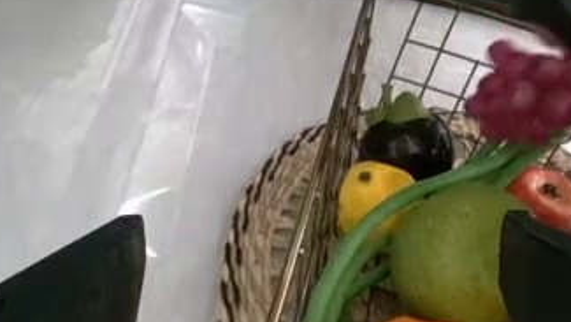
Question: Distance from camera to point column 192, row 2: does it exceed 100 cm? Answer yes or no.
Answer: No.

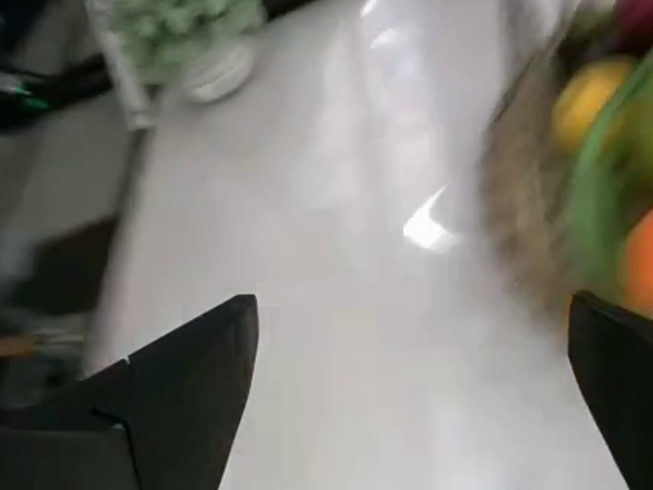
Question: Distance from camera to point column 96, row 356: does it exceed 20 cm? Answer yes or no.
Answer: Yes.

